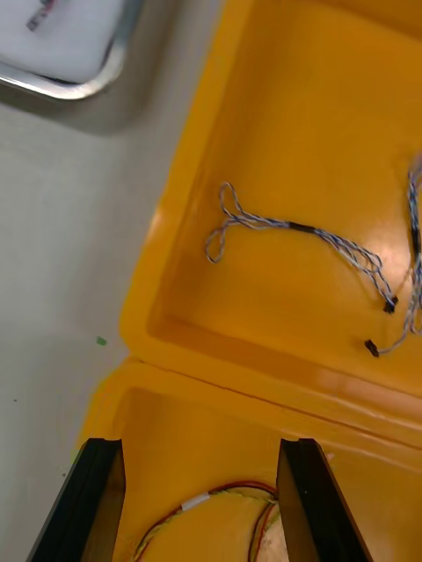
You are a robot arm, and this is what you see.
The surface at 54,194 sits 10.3 in from the camera.
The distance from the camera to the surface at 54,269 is 10.4 in.
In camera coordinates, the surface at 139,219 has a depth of 10.5 in.
